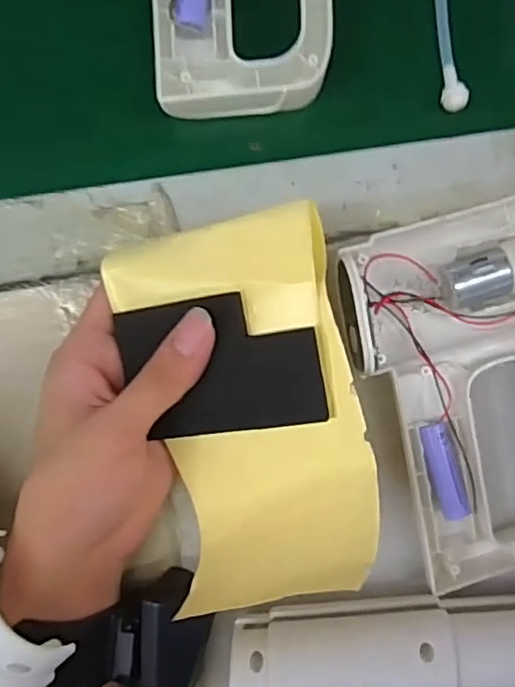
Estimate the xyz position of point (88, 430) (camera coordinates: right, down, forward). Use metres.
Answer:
(-0.070, 0.038, 0.268)

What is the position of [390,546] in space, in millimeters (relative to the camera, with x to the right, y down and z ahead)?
(70, 106, 306)

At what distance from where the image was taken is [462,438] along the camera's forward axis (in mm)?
301

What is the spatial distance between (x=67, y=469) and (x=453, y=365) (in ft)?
0.628

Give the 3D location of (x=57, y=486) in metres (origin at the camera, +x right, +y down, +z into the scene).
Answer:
(-0.083, 0.062, 0.268)

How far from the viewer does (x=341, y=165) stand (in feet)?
1.099

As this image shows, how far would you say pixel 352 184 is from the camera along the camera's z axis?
1.101 ft

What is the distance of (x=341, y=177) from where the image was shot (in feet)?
1.097

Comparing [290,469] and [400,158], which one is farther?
[400,158]

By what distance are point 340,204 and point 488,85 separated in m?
0.158

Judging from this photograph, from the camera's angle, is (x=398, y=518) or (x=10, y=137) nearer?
(x=398, y=518)

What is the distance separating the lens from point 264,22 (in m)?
0.323

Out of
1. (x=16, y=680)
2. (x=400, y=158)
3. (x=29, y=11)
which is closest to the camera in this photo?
(x=16, y=680)

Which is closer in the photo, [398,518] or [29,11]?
[398,518]

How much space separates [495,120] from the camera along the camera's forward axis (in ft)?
1.347

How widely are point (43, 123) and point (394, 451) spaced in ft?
1.123

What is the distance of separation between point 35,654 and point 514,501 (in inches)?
9.68

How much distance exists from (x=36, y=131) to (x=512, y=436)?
1.257 feet

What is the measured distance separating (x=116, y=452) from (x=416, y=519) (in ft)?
0.506

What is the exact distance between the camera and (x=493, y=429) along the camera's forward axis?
33.0cm

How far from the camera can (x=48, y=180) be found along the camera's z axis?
0.486 m

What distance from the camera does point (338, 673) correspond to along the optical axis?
25.7 centimetres

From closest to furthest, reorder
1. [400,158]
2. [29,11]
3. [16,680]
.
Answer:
[16,680] → [400,158] → [29,11]
